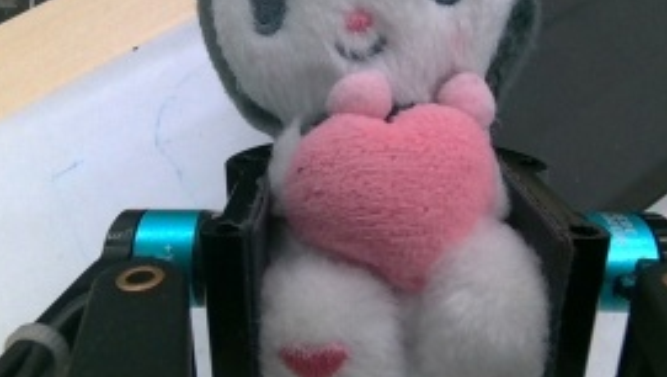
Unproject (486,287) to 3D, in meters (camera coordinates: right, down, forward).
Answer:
(0.020, 0.013, 0.072)

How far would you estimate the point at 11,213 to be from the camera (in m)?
0.243

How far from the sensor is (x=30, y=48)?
30.6 centimetres

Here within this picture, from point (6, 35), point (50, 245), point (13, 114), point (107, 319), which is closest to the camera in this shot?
point (107, 319)

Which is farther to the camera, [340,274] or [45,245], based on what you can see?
[45,245]

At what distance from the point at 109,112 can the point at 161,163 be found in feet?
0.139

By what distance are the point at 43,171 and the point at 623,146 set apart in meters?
0.266

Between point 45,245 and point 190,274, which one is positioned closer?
point 190,274

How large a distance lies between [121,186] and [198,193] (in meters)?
0.037

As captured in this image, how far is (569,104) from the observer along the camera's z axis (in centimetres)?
24.3

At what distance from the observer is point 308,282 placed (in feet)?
0.255

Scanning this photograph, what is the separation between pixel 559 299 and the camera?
0.076 meters

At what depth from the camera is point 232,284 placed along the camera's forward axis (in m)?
0.078

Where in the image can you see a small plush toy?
[367,99]

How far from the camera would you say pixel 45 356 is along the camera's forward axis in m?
0.067

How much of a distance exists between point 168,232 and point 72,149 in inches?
7.83

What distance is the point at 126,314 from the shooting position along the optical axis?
0.064m

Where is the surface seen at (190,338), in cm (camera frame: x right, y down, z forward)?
(-1.6, 1.7, 6.2)
